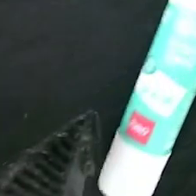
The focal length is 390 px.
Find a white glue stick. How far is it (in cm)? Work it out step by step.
Position in the image: (168, 84)
Edges: (140, 74), (193, 99)
Size in the image = sqrt((193 - 140)^2 + (99 - 74)^2) = 59 px
Physical size ≈ 2.0 cm
Distance = focal length * physical size / size in the image = 390 * 2.0 / 59 = 13.2 cm
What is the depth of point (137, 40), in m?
0.142
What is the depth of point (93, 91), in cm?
14.7
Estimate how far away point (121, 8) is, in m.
0.139
